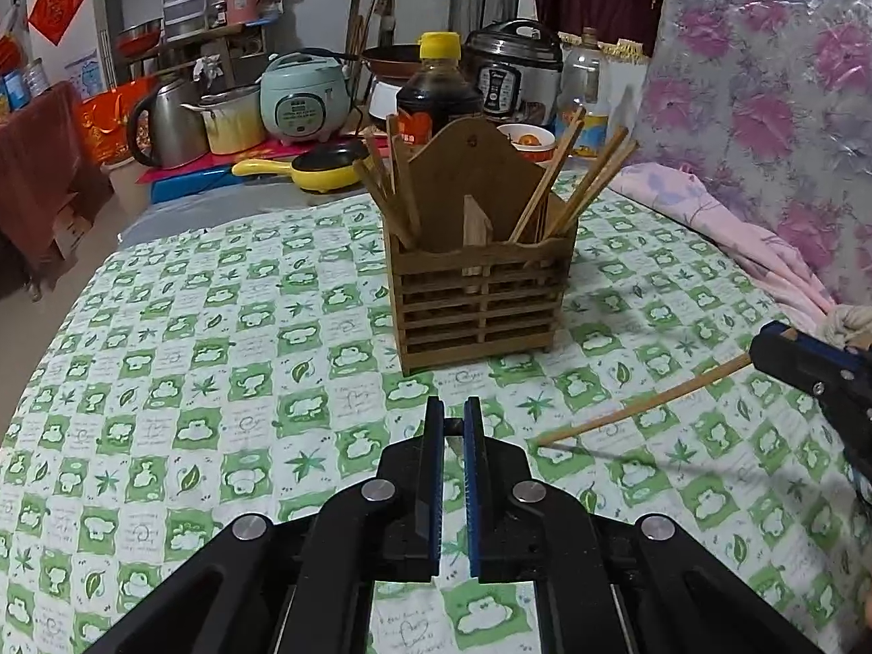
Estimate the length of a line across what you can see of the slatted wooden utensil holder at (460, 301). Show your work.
Real span ~ 19.9 cm
Edges: (464, 120), (494, 355)
Apparent span = sqrt((494 - 464)**2 + (355 - 120)**2) = 237 px
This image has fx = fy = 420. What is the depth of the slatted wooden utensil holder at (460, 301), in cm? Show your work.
Depth = focal length * real span / apparent span = 420 * 19.9 / 237 = 35.3 cm
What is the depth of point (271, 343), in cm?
37.3
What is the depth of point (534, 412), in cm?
32.3
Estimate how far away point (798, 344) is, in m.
0.13
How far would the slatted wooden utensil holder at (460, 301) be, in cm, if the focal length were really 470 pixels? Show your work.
Depth = focal length * real span / apparent span = 470 * 19.9 / 237 = 39.5 cm
